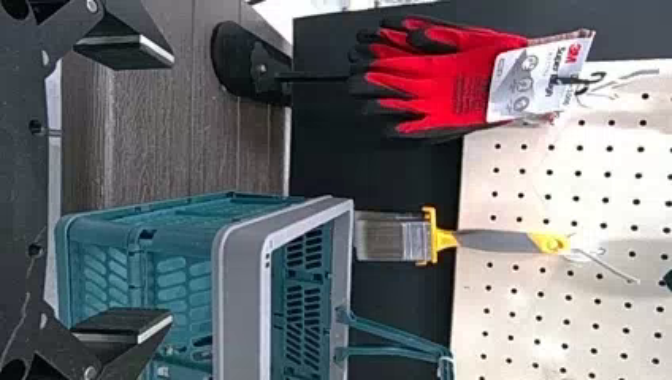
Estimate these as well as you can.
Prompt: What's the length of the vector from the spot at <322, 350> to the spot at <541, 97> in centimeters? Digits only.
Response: 36.6

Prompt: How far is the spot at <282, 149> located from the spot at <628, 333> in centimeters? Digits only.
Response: 52.2

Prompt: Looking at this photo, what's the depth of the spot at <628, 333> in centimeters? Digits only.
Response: 39.6

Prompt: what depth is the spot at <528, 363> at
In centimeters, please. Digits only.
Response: 43.2

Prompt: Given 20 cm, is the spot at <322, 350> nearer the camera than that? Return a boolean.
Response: False

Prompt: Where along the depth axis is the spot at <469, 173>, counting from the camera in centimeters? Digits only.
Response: 44.6

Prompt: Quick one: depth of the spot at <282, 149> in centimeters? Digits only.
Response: 57.7

